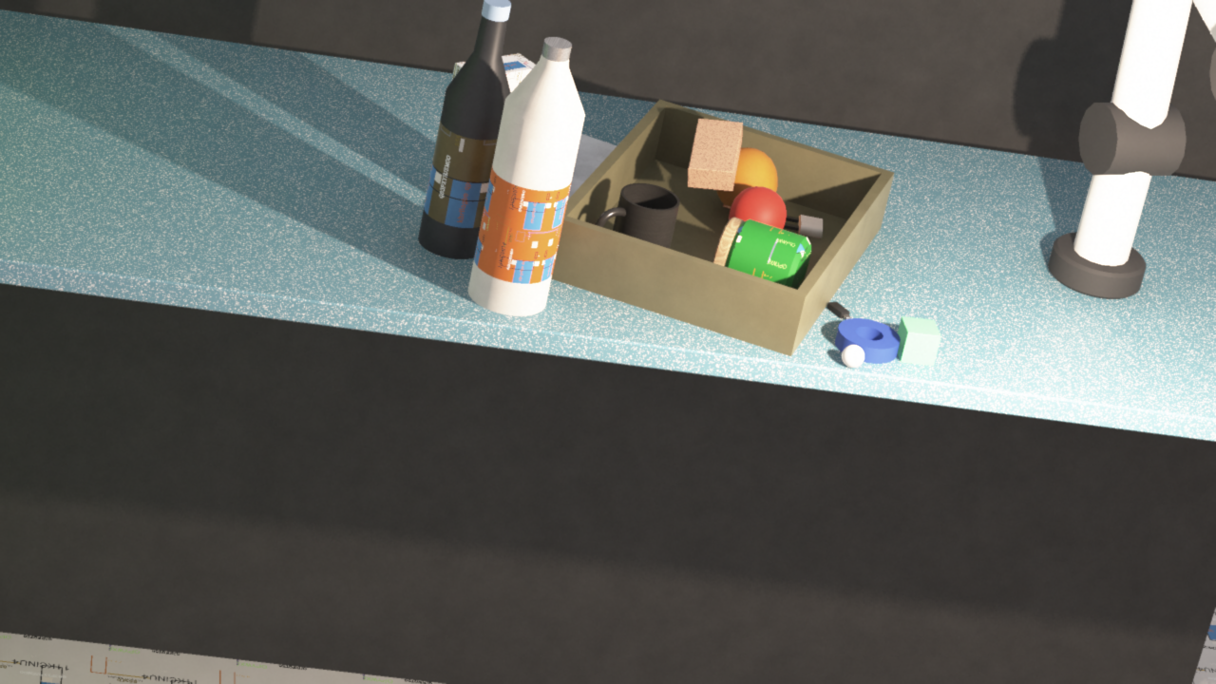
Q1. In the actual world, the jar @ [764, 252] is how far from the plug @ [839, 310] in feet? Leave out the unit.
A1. 0.4

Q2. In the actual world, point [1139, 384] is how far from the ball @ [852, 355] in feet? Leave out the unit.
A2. 1.2

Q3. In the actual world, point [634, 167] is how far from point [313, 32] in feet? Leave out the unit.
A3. 1.7

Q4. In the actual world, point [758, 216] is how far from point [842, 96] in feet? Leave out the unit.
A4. 1.7

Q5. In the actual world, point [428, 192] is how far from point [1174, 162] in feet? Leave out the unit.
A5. 2.9

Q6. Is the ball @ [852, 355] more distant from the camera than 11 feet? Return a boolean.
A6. True

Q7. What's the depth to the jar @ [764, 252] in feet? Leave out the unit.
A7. 14.2

